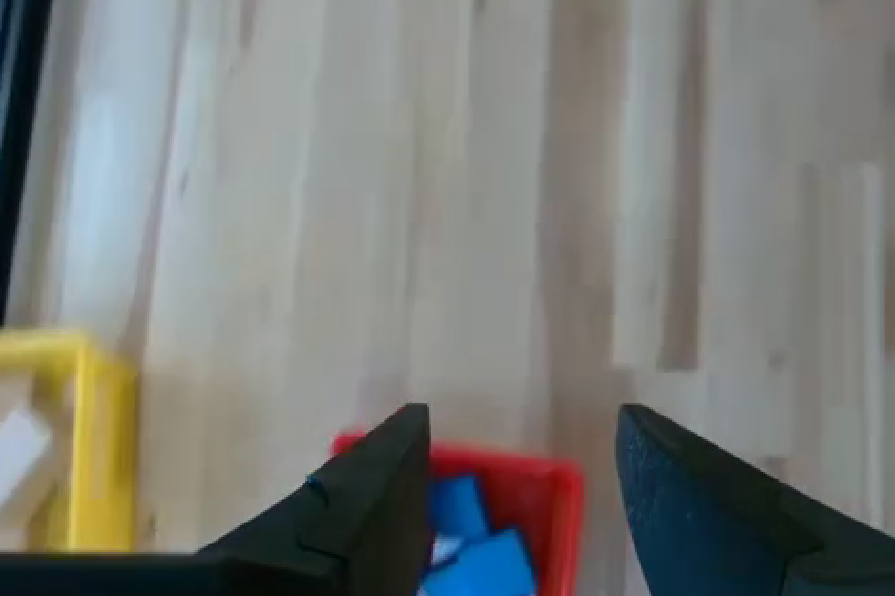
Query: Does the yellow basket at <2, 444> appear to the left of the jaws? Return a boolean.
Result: true
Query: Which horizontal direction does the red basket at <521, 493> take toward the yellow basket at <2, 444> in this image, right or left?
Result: left
